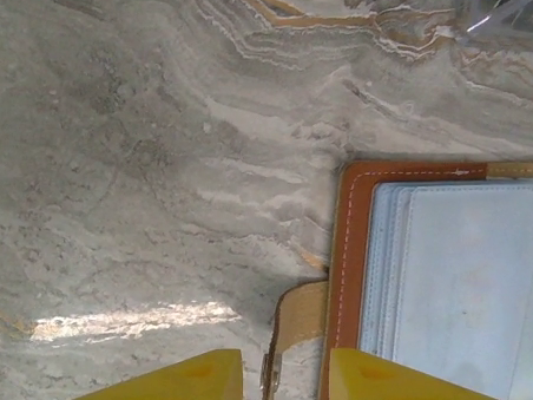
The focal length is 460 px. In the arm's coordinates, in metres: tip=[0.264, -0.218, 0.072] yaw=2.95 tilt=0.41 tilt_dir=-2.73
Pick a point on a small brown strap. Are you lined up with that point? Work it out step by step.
Small brown strap: at (301, 308)
Spot straight below the gripper: (223, 273)
Error right in the picture ≈ 0.025 m
Error up in the picture ≈ -0.015 m
Picture right, in the arm's axes = (cos(yaw), sin(yaw)) = (cos(2.95), sin(2.95)) = (-0.982, 0.190)
Picture up, in the arm's axes = (-sin(yaw), cos(yaw)) = (-0.190, -0.982)
Move = error right * picture right + error up * picture up = 0.025 * (-0.982, 0.190) + (-0.015) * (-0.190, -0.982) = (-0.022, 0.019) m
Goal = tip + move = (0.264, -0.218) + (-0.022, 0.019) = (0.242, -0.199) m
Length of the move = sqrt((-0.022)^2 + 0.019^2) = 0.029 m
Lined up (within 0.02 m)? 0.029 >= 0.02, so no
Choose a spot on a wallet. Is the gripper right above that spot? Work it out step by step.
Wallet: at (498, 279)
Spot straight below the gripper: (223, 273)
Error right in the picture ≈ 0.099 m
Error up in the picture ≈ -0.011 m
Picture right, in the arm's axes = (cos(yaw), sin(yaw)) = (cos(2.95), sin(2.95)) = (-0.982, 0.190)
Picture up, in the arm's axes = (-sin(yaw), cos(yaw)) = (-0.190, -0.982)
Move = error right * picture right + error up * picture up = 0.099 * (-0.982, 0.190) + (-0.011) * (-0.190, -0.982) = (-0.095, 0.030) m
Goal = tip + move = (0.264, -0.218) + (-0.095, 0.030) = (0.169, -0.188) m
Length of the move = sqrt((-0.095)^2 + 0.030^2) = 0.100 m
Lined up (within 0.02 m)? 0.100 >= 0.02, so no
